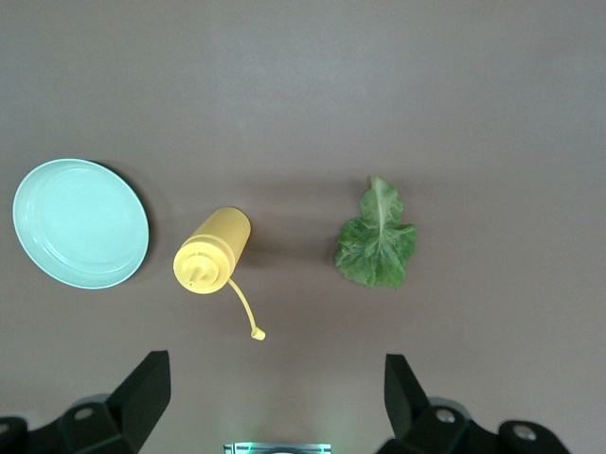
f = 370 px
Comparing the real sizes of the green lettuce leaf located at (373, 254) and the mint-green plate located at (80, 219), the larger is the mint-green plate.
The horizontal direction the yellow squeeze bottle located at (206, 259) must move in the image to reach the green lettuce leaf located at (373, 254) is right.
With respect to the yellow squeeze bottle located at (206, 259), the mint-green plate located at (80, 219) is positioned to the left in the frame.
